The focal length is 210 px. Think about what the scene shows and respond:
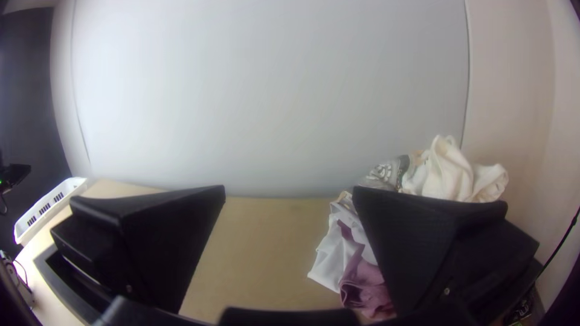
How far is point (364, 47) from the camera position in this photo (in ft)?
1.67

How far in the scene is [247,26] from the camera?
52.1cm

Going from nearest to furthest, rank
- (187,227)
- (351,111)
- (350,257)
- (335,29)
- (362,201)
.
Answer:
(187,227)
(362,201)
(350,257)
(335,29)
(351,111)

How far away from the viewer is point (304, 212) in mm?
495

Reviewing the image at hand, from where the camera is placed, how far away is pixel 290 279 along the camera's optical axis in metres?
0.31

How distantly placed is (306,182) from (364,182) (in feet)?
1.06

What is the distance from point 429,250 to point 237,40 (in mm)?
616

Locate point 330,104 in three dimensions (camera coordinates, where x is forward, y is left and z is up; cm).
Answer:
(57.4, -11.3, 9.5)

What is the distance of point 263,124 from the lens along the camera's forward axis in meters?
0.61

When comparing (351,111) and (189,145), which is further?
(189,145)

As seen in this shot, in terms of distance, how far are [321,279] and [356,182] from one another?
0.40 meters

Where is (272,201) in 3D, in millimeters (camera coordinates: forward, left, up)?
(547, 50, -173)

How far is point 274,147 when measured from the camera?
0.63 metres

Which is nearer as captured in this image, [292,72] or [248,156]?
[292,72]

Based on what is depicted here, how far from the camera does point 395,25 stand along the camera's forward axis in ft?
1.56

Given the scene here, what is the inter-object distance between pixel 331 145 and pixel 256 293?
0.45 metres

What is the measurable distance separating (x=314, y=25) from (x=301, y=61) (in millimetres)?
110

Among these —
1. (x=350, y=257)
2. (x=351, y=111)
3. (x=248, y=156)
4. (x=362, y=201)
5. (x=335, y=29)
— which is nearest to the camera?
(x=362, y=201)

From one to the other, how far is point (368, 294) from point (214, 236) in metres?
0.35

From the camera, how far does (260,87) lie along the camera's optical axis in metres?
0.58

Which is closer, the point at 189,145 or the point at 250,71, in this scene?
the point at 250,71

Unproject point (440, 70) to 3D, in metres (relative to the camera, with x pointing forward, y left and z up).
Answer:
(0.499, -0.466, 0.211)

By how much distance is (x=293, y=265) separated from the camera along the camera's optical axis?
0.34 m
